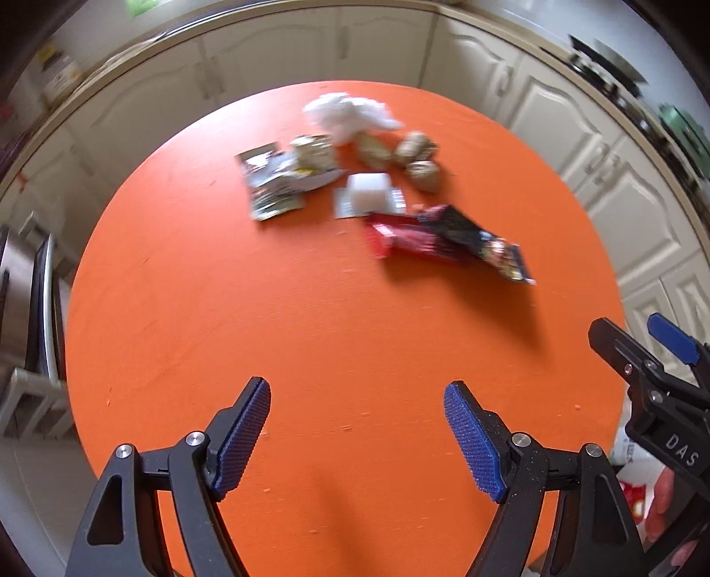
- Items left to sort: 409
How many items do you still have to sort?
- I still have 409 items to sort.
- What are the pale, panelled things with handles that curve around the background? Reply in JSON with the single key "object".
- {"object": "kitchen cabinets"}
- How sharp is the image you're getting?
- It is somewhat blurry, especially around the small items and the background.
- hey which is further back, the surface at (223, 273) or the surface at (440, 538)
- The surface at (223, 273)
- How much distance lies between the round orange table at pixel (311, 355) and the surface at (351, 310), point to point?
- 4.6 centimeters
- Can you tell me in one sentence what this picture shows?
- A round orange table in a kitchen holds a cluster of small wrappers, crumpled white material and brownish lumps, with black gripper fingers with blue pads in the foreground.
- How far off is the round orange table at pixel (311, 355) from whoever took this picture?
- 19.8 centimeters
